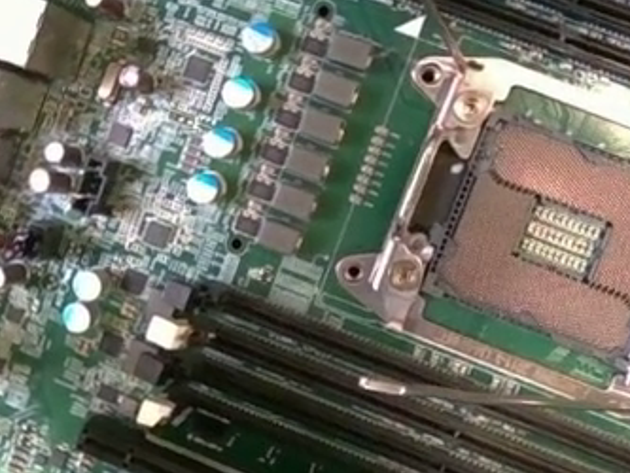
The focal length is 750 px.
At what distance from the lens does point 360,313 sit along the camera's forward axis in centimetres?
20.3

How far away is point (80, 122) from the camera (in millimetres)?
206

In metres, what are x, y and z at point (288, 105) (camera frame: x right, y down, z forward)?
(-0.007, -0.036, 0.201)

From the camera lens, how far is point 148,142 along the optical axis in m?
0.205

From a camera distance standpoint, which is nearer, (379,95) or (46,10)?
(46,10)

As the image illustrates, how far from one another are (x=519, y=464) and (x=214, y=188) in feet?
0.357

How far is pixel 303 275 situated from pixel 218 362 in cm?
3.3

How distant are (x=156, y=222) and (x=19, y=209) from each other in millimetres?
40

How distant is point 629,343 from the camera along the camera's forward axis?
19.4 centimetres

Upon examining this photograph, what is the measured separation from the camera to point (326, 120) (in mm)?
195

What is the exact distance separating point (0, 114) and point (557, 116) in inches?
5.65

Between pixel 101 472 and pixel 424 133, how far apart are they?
0.132m

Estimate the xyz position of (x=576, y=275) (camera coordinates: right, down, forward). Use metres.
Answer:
(0.069, 0.010, 0.195)

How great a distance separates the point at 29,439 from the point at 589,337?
0.159 metres

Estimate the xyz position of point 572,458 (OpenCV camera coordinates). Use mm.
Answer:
(69, 59, 199)

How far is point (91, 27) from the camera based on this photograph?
0.204m

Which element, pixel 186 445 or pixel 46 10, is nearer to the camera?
pixel 46 10

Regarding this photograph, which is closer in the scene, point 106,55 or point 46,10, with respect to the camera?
point 46,10

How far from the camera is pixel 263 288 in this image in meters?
0.205

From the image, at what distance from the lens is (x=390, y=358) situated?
0.200 meters

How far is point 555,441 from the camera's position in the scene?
19.9cm
